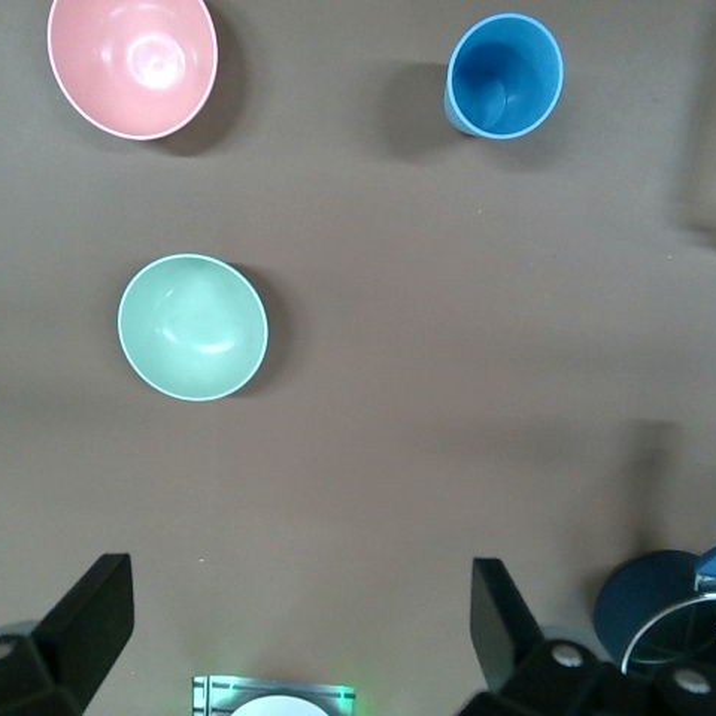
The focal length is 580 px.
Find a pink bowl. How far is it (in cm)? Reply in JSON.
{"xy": [134, 63], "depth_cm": 49.8}
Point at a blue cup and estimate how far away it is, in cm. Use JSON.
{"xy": [506, 70], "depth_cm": 48.5}
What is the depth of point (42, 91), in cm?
51.7
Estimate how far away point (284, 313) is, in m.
0.573
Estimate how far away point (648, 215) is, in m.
0.544
